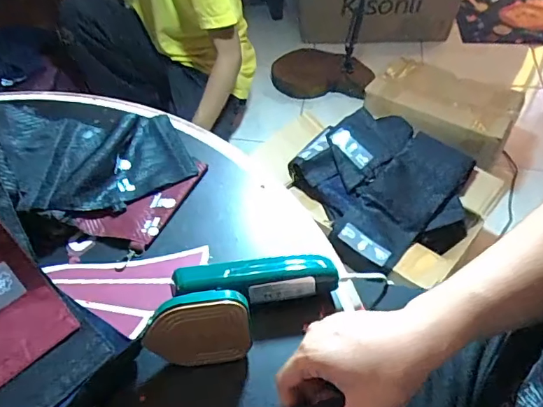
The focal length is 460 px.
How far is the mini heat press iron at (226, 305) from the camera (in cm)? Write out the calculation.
Edge pixels: (155, 311), (335, 288)
True size across the line of sight ≈ 17.4 cm
Apparent size = √((335 - 155)² + (311 - 288)²) = 181 px
Depth = focal length × true size / apparent size = 460 × 17.4 / 181 = 44.2 cm
